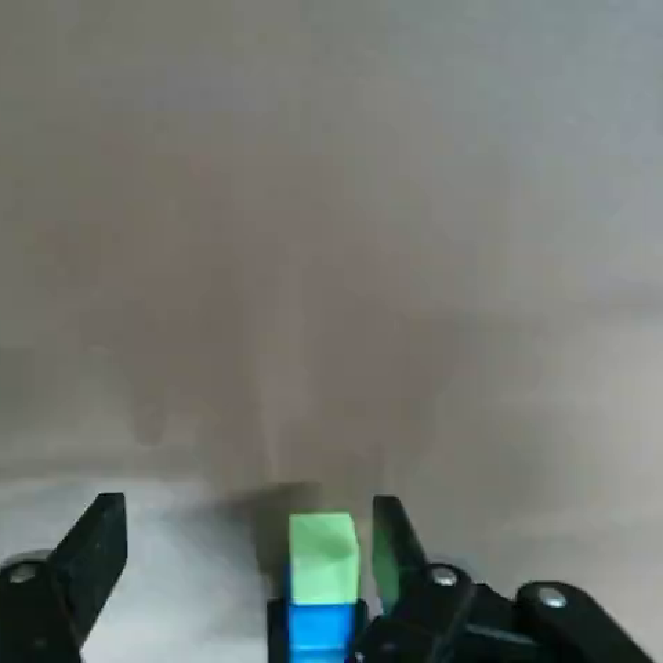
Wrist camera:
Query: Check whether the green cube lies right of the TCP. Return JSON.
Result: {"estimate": true}
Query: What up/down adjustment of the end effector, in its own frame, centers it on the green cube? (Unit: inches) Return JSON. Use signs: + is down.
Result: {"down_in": 0.2}
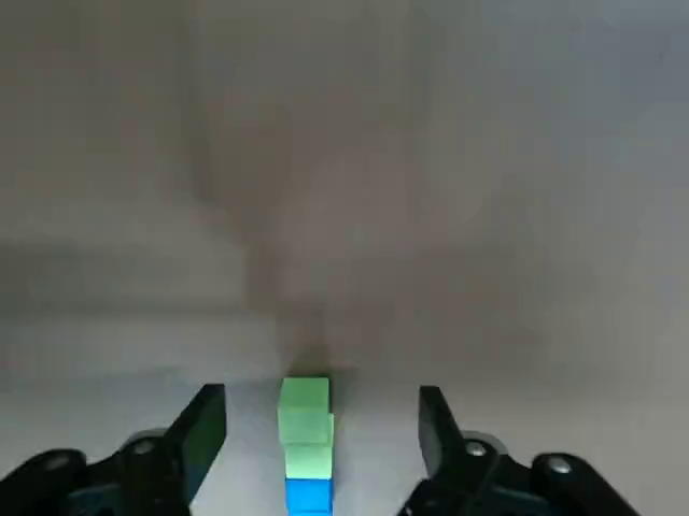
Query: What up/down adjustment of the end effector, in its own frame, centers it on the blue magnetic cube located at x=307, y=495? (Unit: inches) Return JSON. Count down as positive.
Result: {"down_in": 2.1}
